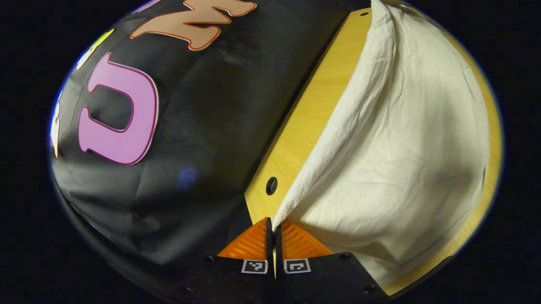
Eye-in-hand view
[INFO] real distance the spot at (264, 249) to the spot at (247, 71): 41 cm.
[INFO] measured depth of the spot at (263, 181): 43 cm.
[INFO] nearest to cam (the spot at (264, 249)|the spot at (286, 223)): The spot at (264, 249).
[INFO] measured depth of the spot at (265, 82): 37 cm.
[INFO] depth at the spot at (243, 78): 34 cm.
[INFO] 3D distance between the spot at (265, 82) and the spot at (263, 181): 32 cm.
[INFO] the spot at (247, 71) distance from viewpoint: 34 cm.
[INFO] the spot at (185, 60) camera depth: 26 cm.
